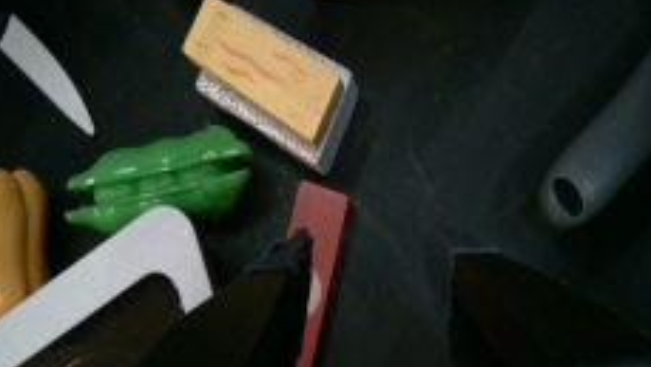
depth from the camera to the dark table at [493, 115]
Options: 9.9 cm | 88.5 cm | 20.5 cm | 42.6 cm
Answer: 20.5 cm
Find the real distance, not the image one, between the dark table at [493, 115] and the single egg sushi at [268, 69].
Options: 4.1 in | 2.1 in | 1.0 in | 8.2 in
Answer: 4.1 in
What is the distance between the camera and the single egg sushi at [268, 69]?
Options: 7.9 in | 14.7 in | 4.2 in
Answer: 7.9 in
